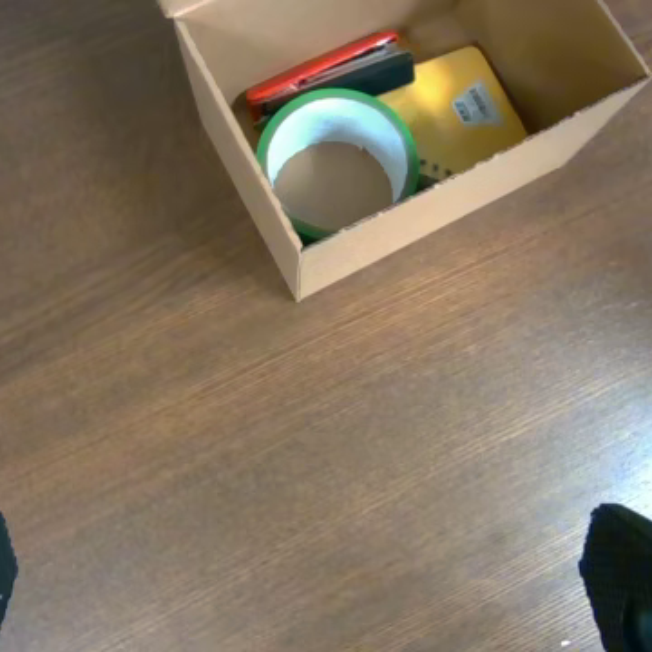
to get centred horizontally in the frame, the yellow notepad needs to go left.
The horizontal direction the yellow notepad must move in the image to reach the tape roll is left.
